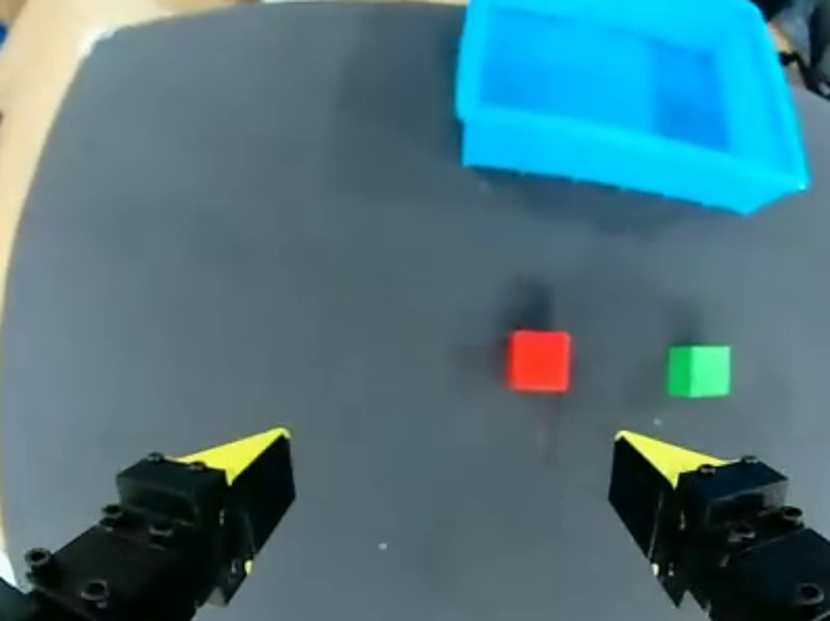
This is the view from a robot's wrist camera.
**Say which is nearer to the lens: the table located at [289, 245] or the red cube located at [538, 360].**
red cube

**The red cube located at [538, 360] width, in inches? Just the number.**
1.4

